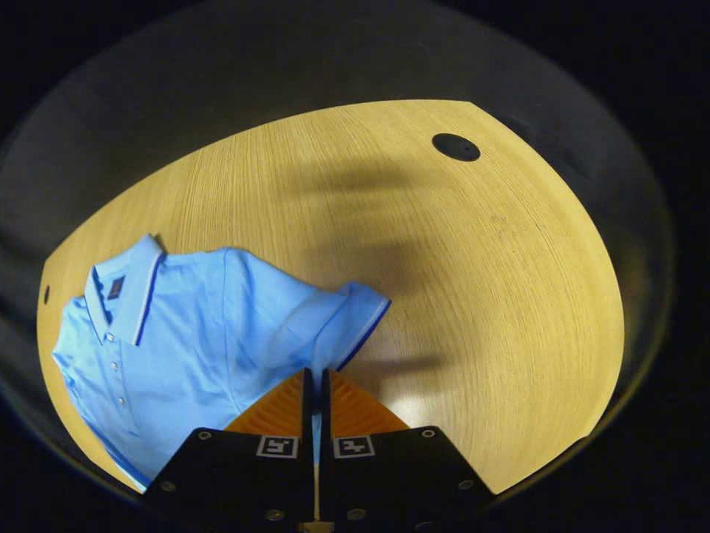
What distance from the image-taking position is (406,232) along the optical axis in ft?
0.560

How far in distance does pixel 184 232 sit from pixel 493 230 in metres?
0.276

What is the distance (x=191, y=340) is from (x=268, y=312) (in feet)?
0.232

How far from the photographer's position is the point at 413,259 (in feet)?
0.532

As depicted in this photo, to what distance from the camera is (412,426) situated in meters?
0.118

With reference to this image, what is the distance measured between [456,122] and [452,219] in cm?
18.2

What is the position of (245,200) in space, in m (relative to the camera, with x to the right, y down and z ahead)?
(-0.098, -0.070, 0.191)

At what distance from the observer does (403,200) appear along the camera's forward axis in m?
0.182

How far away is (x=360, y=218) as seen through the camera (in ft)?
0.581

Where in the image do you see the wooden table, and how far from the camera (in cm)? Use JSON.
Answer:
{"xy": [467, 281], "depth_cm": 15.3}

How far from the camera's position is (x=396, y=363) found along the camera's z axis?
0.136 metres

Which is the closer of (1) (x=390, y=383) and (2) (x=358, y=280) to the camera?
(1) (x=390, y=383)

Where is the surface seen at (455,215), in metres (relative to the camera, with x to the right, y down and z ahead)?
(0.081, -0.046, 0.174)

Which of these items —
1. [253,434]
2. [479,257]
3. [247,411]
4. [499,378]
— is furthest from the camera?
[479,257]

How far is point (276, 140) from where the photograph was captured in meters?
0.225

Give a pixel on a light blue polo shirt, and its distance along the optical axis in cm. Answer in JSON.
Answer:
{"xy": [186, 333], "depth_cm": 14.2}

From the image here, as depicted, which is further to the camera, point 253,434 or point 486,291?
point 486,291

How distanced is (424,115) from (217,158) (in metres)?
0.264

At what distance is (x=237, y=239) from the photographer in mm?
176
